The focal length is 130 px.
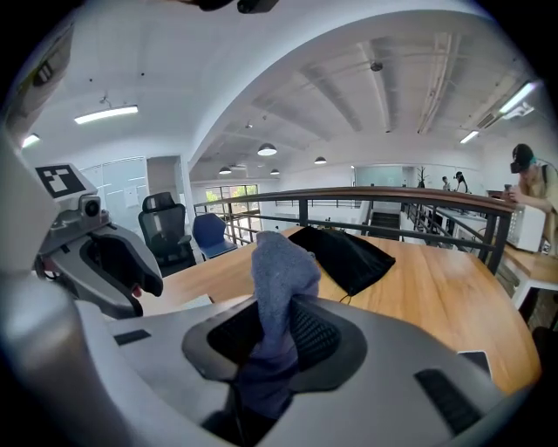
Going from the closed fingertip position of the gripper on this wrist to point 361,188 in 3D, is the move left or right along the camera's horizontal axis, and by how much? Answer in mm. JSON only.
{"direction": "right", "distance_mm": 457}

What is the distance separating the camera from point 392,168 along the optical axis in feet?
13.876

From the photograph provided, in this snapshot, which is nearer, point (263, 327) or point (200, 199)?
point (263, 327)

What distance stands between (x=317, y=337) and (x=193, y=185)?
6615 mm

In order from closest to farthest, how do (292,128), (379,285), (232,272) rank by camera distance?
(379,285) → (232,272) → (292,128)

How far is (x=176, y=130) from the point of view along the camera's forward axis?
233.7cm

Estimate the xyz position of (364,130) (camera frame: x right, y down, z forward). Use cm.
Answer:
(337.7, -393.7, 399.2)

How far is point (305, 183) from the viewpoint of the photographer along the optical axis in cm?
649.0

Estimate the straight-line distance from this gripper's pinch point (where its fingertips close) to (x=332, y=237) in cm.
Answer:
32.9

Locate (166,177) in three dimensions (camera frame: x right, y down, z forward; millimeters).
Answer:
(-3407, -1556, 3115)

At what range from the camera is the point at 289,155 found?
646.5 cm

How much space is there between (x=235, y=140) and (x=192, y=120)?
2.168 meters

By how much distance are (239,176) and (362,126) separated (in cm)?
571.7

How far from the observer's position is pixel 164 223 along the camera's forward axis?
3.436ft

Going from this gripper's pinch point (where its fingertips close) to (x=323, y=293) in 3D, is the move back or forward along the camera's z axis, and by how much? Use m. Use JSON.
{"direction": "forward", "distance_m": 0.170}

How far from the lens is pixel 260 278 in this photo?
0.313ft

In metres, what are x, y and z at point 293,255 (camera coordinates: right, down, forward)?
(0.010, 0.020, 0.097)

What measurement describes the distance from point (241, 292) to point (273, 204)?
7191 millimetres

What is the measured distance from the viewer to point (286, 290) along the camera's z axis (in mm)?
88

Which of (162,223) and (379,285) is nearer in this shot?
(379,285)

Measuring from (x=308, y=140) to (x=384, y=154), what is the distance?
125.50 inches

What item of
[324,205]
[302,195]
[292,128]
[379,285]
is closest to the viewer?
[379,285]

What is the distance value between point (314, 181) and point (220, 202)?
5.360 meters

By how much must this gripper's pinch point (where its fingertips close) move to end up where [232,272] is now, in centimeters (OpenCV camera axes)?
(-14.3, 8.6, 28.7)

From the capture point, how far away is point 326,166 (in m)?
5.584

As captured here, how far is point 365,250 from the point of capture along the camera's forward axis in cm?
36.9

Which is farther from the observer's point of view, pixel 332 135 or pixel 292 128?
pixel 332 135
